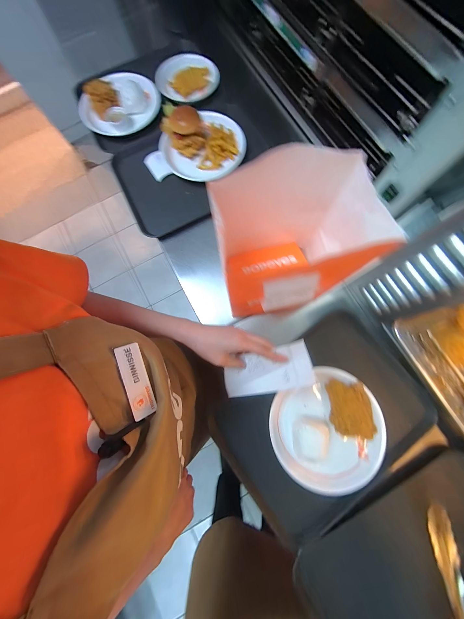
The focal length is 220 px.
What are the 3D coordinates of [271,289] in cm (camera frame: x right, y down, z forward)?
(5.9, -3.0, 32.7)

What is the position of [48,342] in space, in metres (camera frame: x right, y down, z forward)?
(-0.146, 0.026, 0.173)

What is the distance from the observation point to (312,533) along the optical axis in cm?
41.3

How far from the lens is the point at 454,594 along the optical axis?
11.05 inches

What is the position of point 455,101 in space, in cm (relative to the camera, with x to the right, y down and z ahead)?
(34.0, -31.7, 33.0)

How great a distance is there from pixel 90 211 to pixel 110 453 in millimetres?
1746

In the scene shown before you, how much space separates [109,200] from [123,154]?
3.475 feet

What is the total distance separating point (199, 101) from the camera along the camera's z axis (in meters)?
0.634

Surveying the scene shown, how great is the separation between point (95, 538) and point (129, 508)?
2.5 cm

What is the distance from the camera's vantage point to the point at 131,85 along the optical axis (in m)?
0.638

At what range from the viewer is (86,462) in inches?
7.17

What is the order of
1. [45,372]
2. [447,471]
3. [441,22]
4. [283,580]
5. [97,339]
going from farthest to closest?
1. [283,580]
2. [447,471]
3. [441,22]
4. [97,339]
5. [45,372]

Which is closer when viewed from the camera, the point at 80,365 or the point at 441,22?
the point at 80,365

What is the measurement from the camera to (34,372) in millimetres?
163

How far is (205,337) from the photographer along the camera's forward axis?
13.04 inches

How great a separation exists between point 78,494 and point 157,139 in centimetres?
76.9

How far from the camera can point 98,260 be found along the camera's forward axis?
149.0 cm

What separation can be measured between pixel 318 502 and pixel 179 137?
2.967 ft

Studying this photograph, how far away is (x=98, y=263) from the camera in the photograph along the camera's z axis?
4.884 feet

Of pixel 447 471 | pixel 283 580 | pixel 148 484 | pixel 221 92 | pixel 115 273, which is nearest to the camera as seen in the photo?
pixel 148 484

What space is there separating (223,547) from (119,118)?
1.283 m

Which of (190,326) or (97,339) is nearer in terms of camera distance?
(97,339)

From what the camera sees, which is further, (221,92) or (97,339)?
(221,92)
